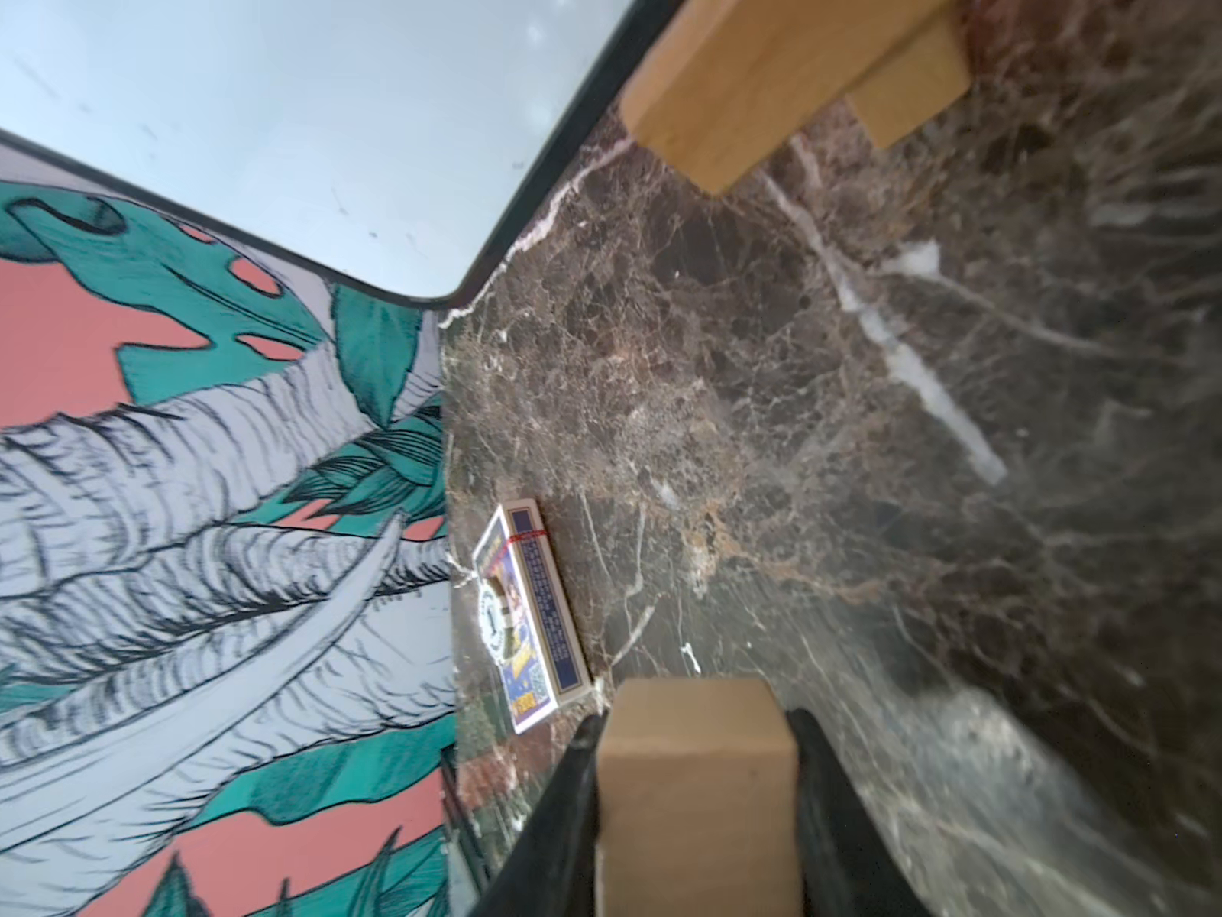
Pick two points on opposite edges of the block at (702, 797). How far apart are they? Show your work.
Physical span ≈ 2.8 cm
Edge pixels: (599, 797), (795, 797)
Span in pixels = 795 - 599 = 196 px
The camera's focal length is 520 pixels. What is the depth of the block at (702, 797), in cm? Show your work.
Depth = focal length * physical span / span in pixels = 520 * 2.8 / 196 = 7.4 cm
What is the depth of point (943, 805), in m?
0.105
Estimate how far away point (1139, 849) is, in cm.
8.1
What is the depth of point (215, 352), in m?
0.329
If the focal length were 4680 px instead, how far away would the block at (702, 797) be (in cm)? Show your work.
Depth = focal length * physical span / span in pixels = 4680 * 2.8 / 196 = 66.9 cm
